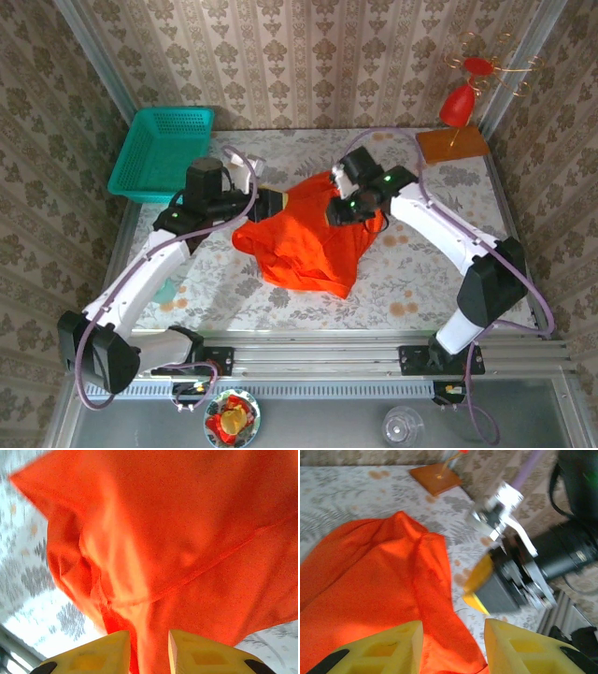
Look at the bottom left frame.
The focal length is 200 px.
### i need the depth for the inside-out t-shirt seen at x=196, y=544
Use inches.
I'd say 7.5 inches.

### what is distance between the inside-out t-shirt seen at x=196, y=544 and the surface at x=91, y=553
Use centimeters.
About 13.2 centimeters, straight-line.

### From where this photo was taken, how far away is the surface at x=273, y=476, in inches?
Depth: 6.9 inches.

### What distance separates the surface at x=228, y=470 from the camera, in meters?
I'd say 0.179 meters.

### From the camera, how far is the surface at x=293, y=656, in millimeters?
It's about 214 millimeters away.

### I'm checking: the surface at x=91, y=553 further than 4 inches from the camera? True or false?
True

